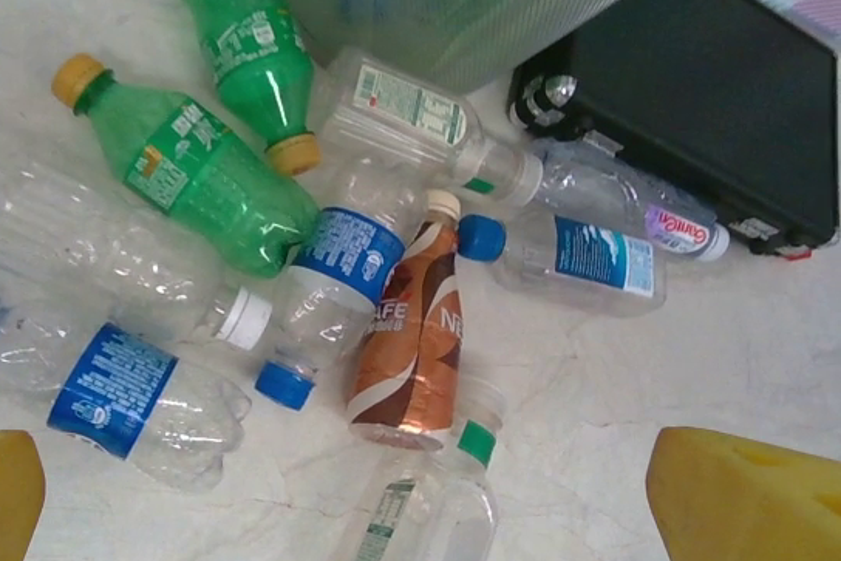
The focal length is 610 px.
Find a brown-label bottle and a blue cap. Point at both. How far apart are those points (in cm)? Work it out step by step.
Brown-label bottle: pixel (401, 405), depth ≈ 32.7 cm
Blue cap: pixel (480, 232), depth ≈ 39.8 cm
Difference across the image ≈ 11.0 cm
Depth difference = 39.8 - 32.7 = 7.1 cm
Total distance = √(difference across the image² + depth difference²) = √(11.0² + 7.1²) = 13.1 cm
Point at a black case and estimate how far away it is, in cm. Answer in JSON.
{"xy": [707, 91], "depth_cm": 48.0}
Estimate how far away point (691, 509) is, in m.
0.083
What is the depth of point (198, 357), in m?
0.354
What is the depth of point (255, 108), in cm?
36.2
